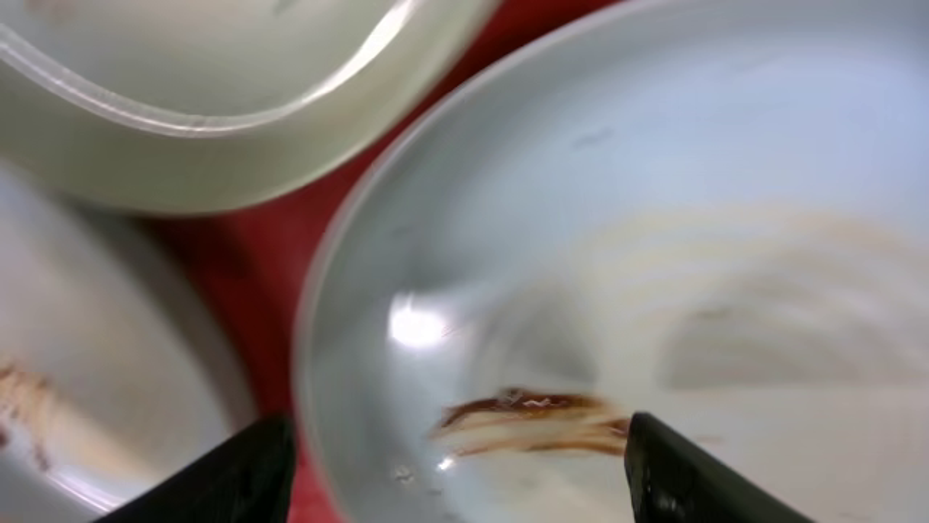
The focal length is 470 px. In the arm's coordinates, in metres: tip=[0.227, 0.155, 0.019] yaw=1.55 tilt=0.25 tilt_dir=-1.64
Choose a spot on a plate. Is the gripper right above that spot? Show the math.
Plate: pixel (630, 234)
Where the gripper would land: (487, 354)
Gap right in the image ~ 0.029 m
Gap up in the image ~ 0.035 m
Image right, in the arm's axes = (cos(yaw), sin(yaw)) = (cos(1.55), sin(1.55)) = (0.021, 1.000)
Image up, in the arm's axes = (-sin(yaw), cos(yaw)) = (-1.000, 0.021)
Move = gap right * image right + gap up * image up = 0.029 * (0.021, 1.000) + 0.035 * (-1.000, 0.021) = (-0.034, 0.030) m
New position = tip + move = (0.227, 0.155) + (-0.034, 0.030) = (0.193, 0.185) m
Length of the move = sqrt((-0.034)**2 + 0.030**2) = 0.045 m
Lined up (within 0.02 m)? 0.045 >= 0.02, so no
